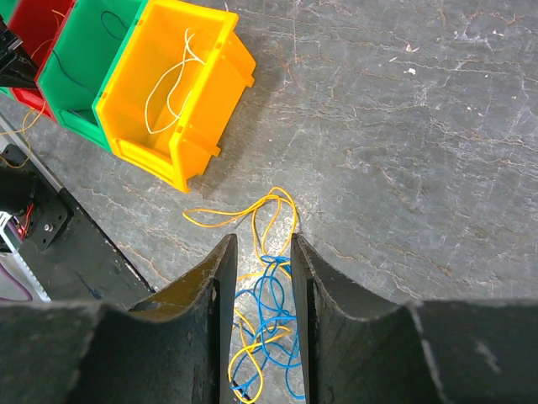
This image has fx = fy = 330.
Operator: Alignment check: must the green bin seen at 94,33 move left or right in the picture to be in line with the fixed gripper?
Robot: right
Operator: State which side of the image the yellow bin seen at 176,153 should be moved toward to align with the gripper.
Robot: right
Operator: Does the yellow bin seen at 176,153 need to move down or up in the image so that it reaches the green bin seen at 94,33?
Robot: up
